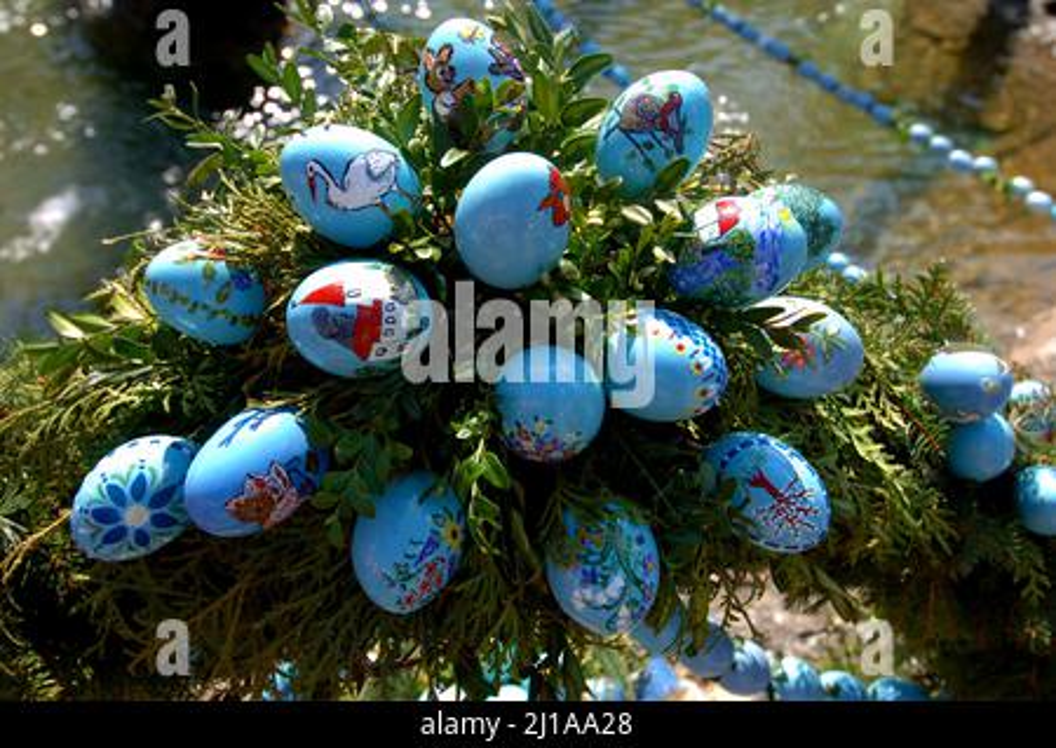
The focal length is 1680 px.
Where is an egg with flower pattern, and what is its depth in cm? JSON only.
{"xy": [254, 472], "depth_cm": 66.1}
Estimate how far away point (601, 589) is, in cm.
67.5
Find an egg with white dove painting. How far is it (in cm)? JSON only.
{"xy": [348, 184], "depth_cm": 66.6}
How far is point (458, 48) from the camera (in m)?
0.695
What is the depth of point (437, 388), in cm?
68.2
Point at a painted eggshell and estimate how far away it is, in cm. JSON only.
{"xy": [357, 317], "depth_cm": 65.2}
